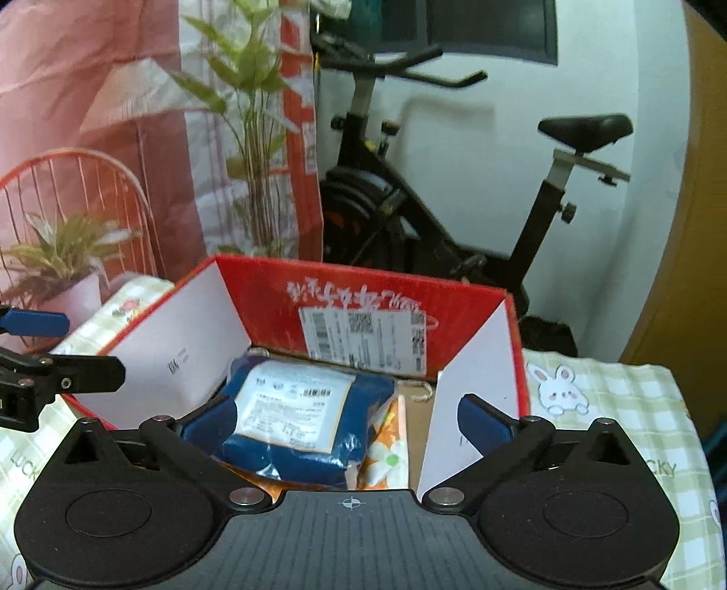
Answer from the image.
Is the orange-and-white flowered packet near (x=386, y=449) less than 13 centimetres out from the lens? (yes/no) no
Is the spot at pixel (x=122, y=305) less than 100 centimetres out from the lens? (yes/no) yes
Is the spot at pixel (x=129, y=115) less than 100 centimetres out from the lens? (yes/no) yes
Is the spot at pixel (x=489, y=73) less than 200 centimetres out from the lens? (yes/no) yes
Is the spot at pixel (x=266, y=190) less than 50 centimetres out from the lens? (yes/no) no
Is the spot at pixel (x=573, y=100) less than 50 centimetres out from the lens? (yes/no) no
